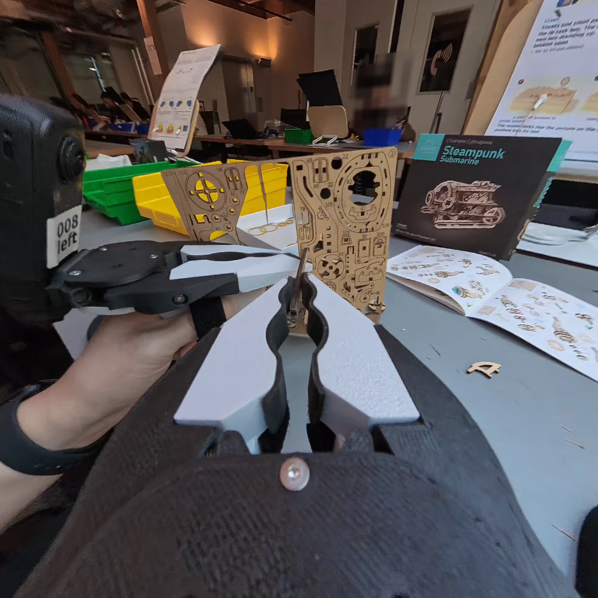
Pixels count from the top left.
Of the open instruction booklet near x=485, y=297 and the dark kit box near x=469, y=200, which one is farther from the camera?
The dark kit box

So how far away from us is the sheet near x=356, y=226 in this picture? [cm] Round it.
About 19 cm

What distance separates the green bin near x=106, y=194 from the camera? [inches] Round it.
About 22 in

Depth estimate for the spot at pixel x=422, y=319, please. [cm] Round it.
About 31 cm

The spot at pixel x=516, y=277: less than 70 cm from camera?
Yes

